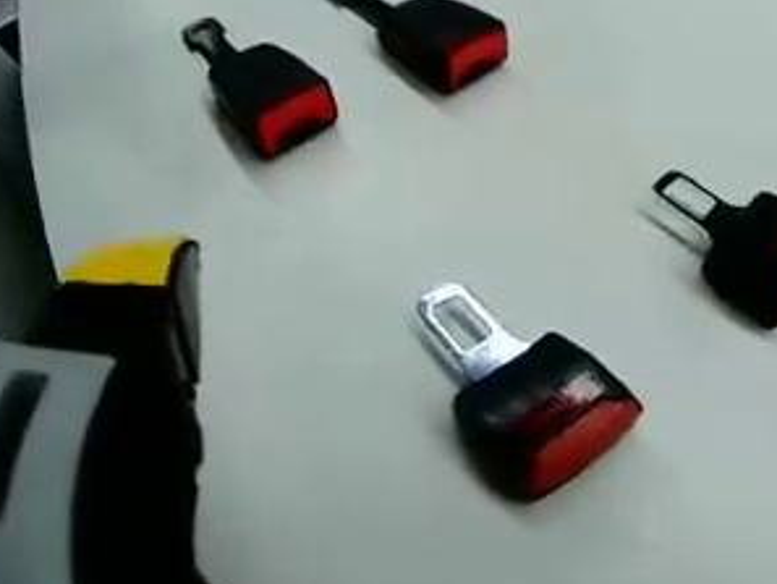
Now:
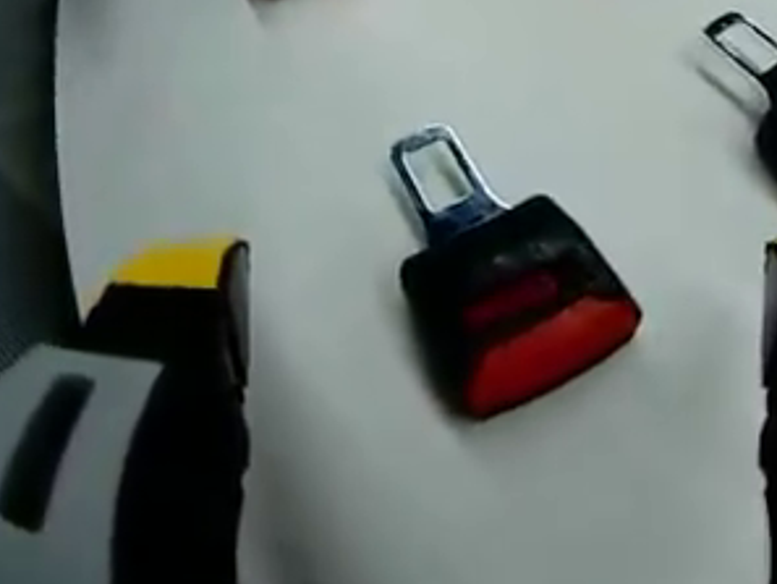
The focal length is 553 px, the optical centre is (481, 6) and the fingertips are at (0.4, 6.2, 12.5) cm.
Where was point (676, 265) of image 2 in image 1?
[656, 371]
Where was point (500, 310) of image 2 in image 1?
[536, 419]
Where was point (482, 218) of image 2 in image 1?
[508, 356]
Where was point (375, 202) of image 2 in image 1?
[409, 353]
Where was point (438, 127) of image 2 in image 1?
[452, 286]
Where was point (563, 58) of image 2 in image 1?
[538, 217]
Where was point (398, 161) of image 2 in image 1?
[424, 316]
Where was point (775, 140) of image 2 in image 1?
[717, 268]
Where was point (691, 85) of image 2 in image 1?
[645, 231]
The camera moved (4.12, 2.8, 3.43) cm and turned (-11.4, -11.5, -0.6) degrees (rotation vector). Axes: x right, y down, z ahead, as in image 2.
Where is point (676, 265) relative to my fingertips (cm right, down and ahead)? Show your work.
Match in image 1: (656, 371)
Lens distortion: too large to triangulate
Estimated depth ≈ 13.7 cm
Right of the camera ≈ 5.5 cm
Down from the camera ≈ 7.3 cm
Offset = (right, down, depth) − fingertips = (5.5, 7.3, 13.7) − (0.4, 6.2, 12.5) = (5.1, 1.1, 1.2) cm
Between the fingers? no
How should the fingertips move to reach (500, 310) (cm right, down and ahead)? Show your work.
Match in image 1: (536, 419)
Lens distortion: too large to triangulate
Estimated depth ≈ 11.0 cm
Right of the camera ≈ 0.4 cm
Down from the camera ≈ 6.8 cm
Offset = (right, down, depth) − fingertips = (0.4, 6.8, 11.0) − (0.4, 6.2, 12.5) = (0.0, 0.6, -1.5) cm
Between the fingers? yes
